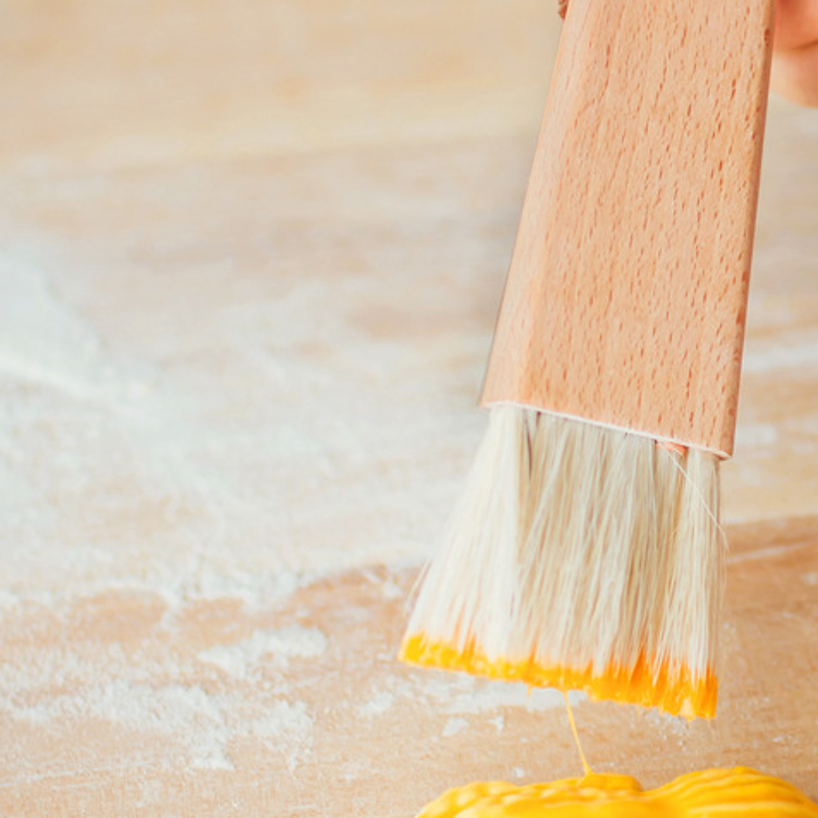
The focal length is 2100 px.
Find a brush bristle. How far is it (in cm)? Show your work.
Location: (579, 566)
Opposite edges: (449, 535), (717, 600)
Apparent size = sqrt((717 - 449)**2 + (600 - 535)**2) = 276 px
Real size ~ 4.8 cm
Distance = focal length * real size / apparent size = 2100 * 4.8 / 276 = 36.5 cm
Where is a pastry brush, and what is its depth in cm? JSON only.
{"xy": [626, 270], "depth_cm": 36.3}
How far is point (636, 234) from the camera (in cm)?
36.6
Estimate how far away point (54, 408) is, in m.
0.45
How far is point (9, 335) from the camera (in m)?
0.47
